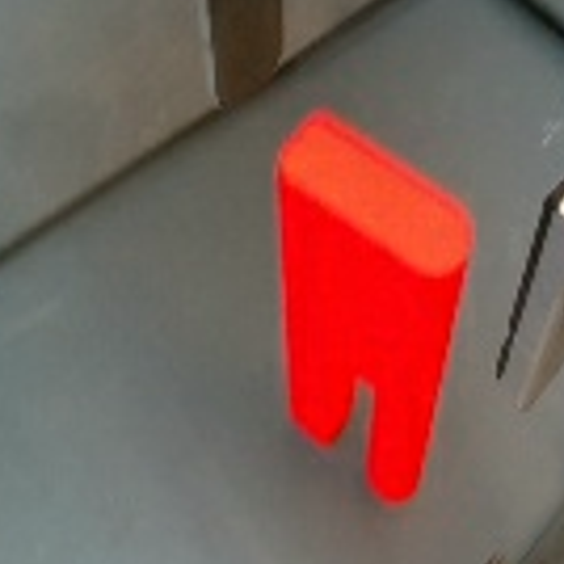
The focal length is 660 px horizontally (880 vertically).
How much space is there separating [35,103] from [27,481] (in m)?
0.121

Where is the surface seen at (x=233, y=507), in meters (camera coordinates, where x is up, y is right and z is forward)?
(-0.061, -0.017, 0.237)

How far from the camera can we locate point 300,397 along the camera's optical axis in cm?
23.3

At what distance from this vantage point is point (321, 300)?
0.190 m

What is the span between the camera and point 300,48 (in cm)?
34.5

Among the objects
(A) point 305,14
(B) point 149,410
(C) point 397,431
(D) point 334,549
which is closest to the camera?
(C) point 397,431

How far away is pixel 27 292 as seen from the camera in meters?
0.286

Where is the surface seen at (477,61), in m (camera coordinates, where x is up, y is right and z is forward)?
(0.087, 0.103, 0.344)

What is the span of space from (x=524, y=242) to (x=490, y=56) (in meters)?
0.096

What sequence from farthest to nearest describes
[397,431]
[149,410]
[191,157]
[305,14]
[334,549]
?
[305,14] → [191,157] → [149,410] → [334,549] → [397,431]

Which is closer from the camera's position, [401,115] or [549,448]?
[549,448]

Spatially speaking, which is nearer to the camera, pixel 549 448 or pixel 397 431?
pixel 397 431

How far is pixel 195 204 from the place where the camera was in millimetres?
305

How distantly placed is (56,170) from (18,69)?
0.111 feet

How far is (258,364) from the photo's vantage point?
0.264m

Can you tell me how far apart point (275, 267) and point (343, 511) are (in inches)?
3.47

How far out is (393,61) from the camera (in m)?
0.347

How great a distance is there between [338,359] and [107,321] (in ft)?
0.384

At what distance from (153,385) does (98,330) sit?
32 millimetres

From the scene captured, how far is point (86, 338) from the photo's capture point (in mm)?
274

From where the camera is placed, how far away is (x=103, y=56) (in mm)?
300

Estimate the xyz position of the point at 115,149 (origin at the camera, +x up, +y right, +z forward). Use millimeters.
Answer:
(44, -74, 306)
